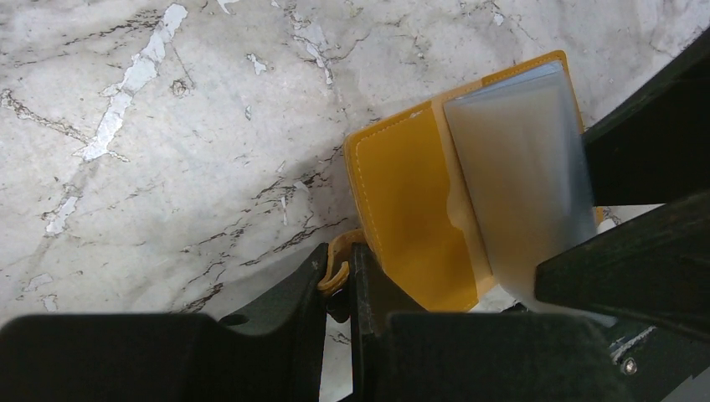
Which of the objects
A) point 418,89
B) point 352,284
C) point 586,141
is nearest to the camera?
point 352,284

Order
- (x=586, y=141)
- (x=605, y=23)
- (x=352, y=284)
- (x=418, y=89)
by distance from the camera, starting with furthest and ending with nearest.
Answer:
(x=605, y=23) > (x=418, y=89) > (x=586, y=141) > (x=352, y=284)

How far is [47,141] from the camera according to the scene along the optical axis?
118 mm

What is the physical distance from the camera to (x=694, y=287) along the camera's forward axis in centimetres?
8.8

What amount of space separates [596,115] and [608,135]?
0.113m

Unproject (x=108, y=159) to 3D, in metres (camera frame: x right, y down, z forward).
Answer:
(-0.087, -0.016, 0.125)

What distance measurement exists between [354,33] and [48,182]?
0.416 feet

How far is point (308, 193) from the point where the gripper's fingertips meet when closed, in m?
0.027

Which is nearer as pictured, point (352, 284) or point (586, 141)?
point (352, 284)

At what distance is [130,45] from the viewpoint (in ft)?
0.410

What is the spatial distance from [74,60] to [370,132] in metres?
0.102

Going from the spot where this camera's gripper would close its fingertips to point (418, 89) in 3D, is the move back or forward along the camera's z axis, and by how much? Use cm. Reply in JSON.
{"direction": "forward", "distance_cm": 2.1}

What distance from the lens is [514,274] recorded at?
16.1 centimetres

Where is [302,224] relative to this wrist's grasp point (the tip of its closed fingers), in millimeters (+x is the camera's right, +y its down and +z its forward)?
(-16, -11, 4)

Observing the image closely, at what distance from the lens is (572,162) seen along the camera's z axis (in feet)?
0.410

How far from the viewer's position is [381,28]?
0.160 m

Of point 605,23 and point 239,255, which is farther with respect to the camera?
point 605,23

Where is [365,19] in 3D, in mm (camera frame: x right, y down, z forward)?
(3, -81, 157)

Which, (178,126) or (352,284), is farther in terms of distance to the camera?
(178,126)

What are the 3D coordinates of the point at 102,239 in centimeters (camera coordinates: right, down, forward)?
(-9.0, 1.2, 12.6)

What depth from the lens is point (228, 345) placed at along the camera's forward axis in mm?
41

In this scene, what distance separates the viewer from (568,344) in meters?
0.032

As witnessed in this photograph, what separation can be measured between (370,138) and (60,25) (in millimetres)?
108

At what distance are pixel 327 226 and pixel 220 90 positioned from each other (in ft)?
0.226

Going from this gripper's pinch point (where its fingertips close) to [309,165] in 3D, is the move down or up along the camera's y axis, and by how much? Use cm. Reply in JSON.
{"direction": "up", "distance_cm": 3.5}

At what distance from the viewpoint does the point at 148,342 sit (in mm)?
32

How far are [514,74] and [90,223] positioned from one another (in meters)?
0.196
